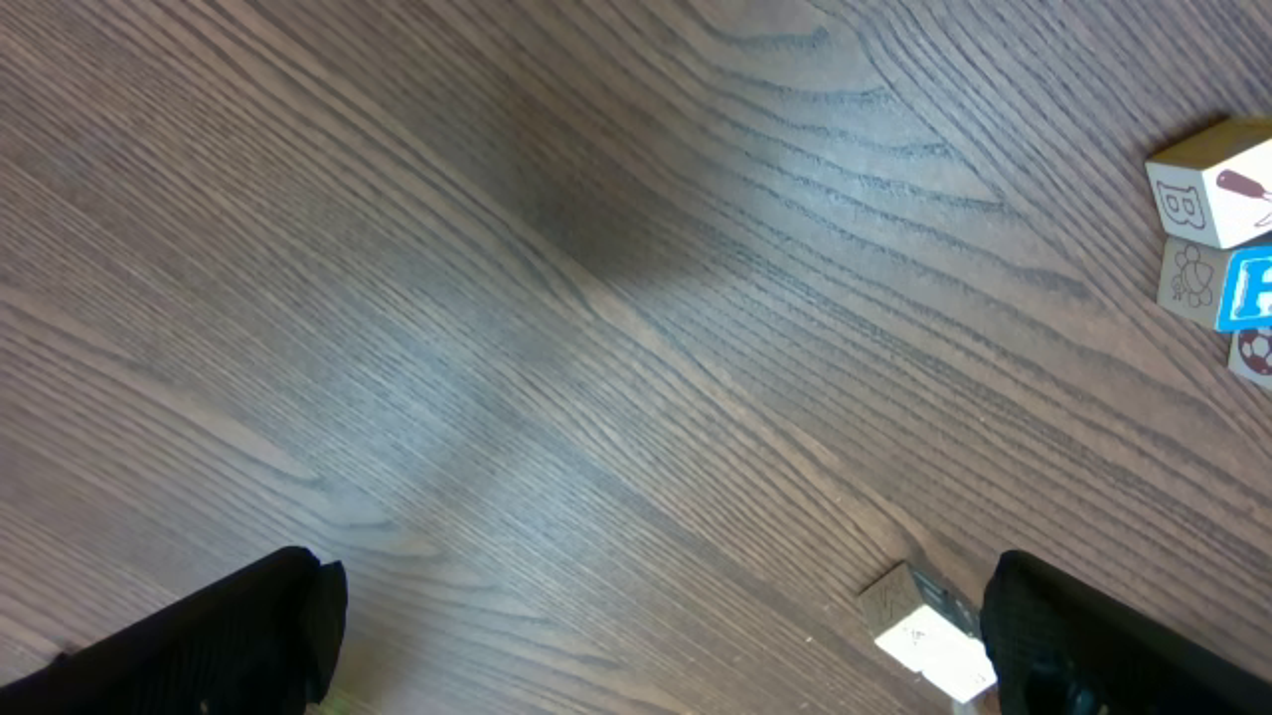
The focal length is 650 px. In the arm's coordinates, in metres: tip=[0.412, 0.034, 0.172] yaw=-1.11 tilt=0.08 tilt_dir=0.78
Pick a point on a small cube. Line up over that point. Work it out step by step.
Small cube: pixel (1213, 171)
Spot straight below the gripper: (648, 277)
Offset right in the picture ≈ 0.181 m
Offset up in the picture ≈ 0.047 m
Picture right, in the arm's axes = (cos(yaw), sin(yaw)) = (cos(-1.11), sin(-1.11)) = (0.445, -0.896)
Picture up, in the arm's axes = (-sin(yaw), cos(yaw)) = (0.896, 0.445)
Move = offset right · picture right + offset up · picture up = 0.181 · (0.445, -0.896) + 0.047 · (0.896, 0.445) = (0.123, -0.141) m
Goal = tip + move = (0.412, 0.034) + (0.123, -0.141) = (0.535, -0.107) m
Distance to move = √(0.123² + (-0.141)²) = 0.187 m
Already lined up (within 0.02 m)? 0.187 ≥ 0.02, so no
